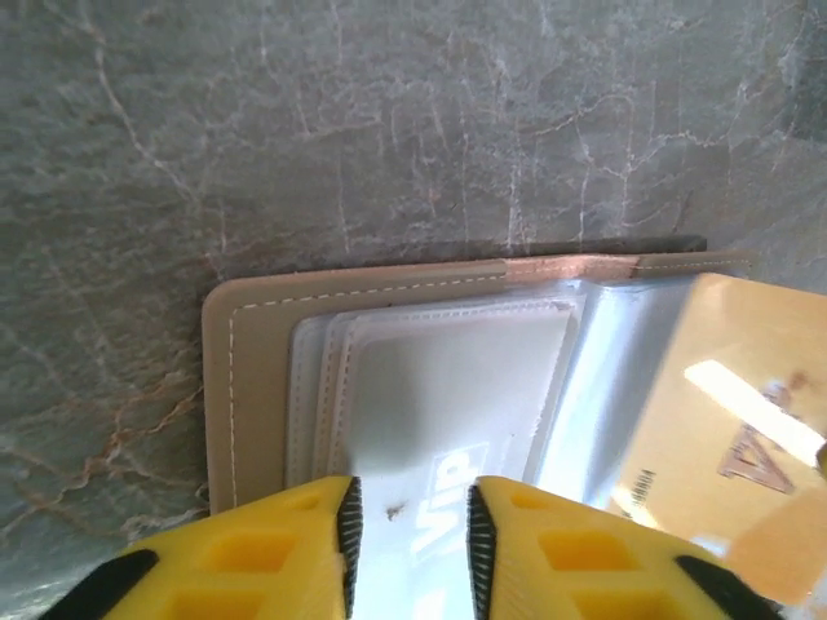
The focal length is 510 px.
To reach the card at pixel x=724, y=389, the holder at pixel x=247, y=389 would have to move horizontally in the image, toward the right.
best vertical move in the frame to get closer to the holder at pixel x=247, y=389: up
